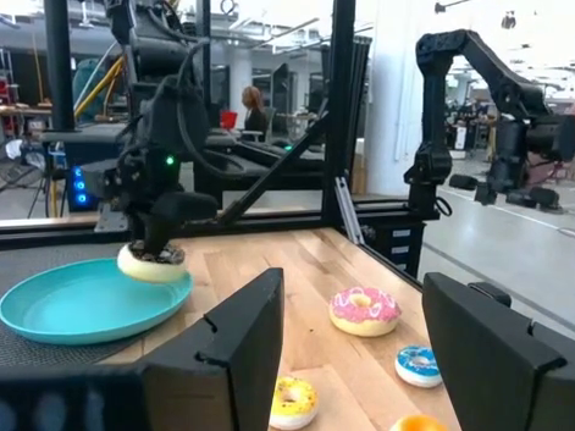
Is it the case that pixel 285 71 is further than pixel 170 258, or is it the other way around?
pixel 285 71

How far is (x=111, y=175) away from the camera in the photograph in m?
0.439

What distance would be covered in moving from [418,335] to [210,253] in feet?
1.052

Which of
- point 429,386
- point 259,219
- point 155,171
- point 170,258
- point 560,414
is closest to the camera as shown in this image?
point 560,414

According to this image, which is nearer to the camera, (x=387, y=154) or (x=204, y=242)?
(x=204, y=242)

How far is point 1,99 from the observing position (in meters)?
3.691

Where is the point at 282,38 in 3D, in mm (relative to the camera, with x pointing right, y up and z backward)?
(-39, 1707, -3838)

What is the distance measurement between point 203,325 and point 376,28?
12.226 feet

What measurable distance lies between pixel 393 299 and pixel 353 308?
50mm

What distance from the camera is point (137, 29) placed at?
41.7 centimetres

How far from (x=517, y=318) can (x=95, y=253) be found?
61.3 centimetres

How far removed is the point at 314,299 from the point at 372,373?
138 millimetres

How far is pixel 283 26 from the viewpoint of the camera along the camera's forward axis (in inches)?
148.99

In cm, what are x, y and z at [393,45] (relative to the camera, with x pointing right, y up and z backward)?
(90.5, 144.2, -329.2)

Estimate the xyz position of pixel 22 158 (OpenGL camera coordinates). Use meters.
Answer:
(-2.297, 0.499, -3.647)

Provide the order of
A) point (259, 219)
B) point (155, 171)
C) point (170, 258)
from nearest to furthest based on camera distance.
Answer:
1. point (155, 171)
2. point (170, 258)
3. point (259, 219)

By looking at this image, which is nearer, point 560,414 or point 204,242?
point 560,414

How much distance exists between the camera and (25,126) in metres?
3.708

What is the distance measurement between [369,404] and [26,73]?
434.3 centimetres

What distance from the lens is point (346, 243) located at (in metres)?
0.654

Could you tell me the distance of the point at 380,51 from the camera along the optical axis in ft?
11.014

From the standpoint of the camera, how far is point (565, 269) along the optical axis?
249.5cm

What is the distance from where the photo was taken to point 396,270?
1.848ft
